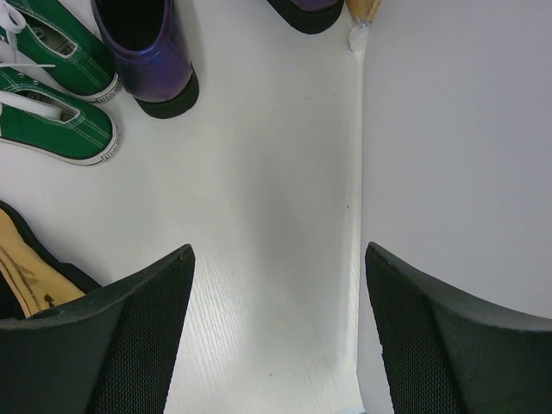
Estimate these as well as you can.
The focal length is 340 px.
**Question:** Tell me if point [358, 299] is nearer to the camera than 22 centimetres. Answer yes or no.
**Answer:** no

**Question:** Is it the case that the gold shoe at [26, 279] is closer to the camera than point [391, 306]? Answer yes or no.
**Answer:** no

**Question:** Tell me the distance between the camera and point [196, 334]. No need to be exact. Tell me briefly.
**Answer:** 36 centimetres.

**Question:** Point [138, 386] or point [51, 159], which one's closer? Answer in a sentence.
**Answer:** That's point [138, 386].

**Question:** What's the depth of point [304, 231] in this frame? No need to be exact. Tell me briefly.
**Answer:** Roughly 38 centimetres.

